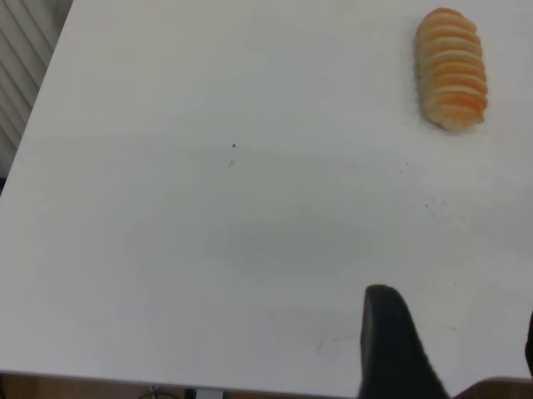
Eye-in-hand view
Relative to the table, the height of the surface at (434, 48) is 3.4 centimetres.
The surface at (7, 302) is 0.0 centimetres above the table.
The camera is 42.6 centimetres above the table.
